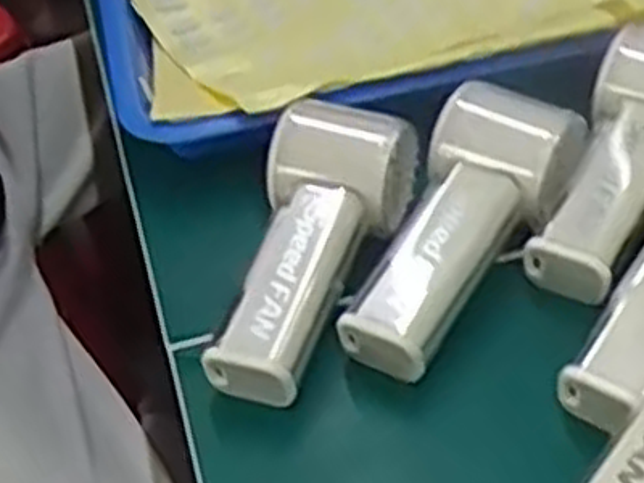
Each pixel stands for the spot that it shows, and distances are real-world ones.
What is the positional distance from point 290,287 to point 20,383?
0.410 meters

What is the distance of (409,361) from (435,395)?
0.084ft

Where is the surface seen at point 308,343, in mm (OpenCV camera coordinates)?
(-6, 44, 459)

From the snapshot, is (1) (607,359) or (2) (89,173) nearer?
(1) (607,359)

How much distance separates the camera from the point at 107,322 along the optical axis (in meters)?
1.516

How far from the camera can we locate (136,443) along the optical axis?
78.6cm

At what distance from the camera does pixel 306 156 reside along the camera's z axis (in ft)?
1.637

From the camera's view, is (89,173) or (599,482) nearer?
(599,482)

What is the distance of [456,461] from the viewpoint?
1.413ft

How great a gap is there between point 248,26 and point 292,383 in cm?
27.2

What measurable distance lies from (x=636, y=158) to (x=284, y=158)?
159mm

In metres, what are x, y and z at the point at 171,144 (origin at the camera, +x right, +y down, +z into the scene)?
(-0.076, -0.048, 0.552)

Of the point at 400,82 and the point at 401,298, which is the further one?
the point at 400,82

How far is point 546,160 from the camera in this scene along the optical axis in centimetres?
47.5

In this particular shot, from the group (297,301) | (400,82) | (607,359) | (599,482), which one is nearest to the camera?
(599,482)

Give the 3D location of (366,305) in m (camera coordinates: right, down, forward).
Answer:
(0.019, 0.027, 0.451)

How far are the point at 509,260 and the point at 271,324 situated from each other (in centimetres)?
11.4

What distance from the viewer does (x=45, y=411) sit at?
796 mm

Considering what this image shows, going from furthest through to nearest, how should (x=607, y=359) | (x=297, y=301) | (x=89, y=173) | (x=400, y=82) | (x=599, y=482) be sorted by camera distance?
1. (x=89, y=173)
2. (x=400, y=82)
3. (x=297, y=301)
4. (x=607, y=359)
5. (x=599, y=482)

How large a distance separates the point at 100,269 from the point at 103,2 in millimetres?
829

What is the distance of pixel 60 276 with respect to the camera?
1.445m

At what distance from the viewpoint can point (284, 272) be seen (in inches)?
18.26

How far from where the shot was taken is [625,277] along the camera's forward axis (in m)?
0.449
